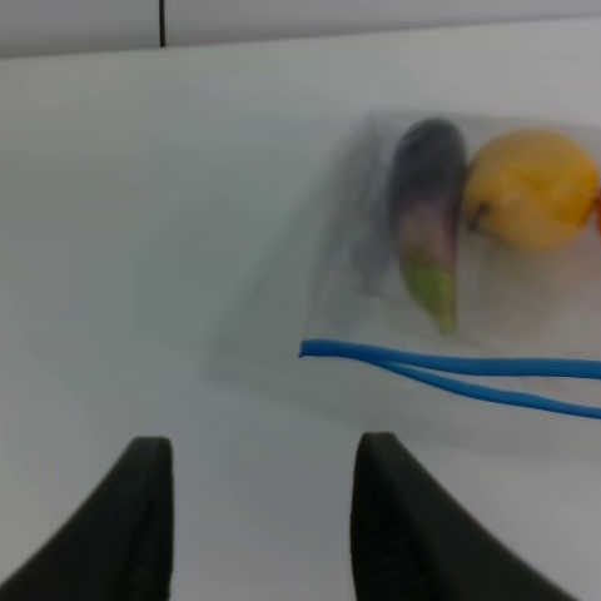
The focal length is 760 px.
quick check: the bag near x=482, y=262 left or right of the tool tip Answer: Right.
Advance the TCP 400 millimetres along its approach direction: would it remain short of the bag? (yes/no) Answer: No.
